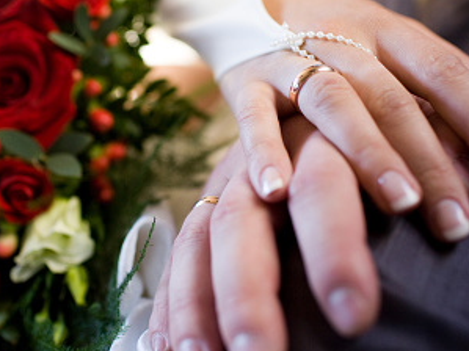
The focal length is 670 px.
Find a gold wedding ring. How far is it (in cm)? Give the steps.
Position in the image: (303, 82)
Edges: (289, 101), (320, 63)
Size in pixels = √((320 − 289)² + (101 − 63)²) = 49 px
Actual size ≈ 1.9 cm
Depth = focal length × actual size / size in pixels = 670 × 1.9 / 49 = 26.0 cm
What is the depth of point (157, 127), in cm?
35.3
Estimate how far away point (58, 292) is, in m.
0.288
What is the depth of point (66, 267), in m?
0.279
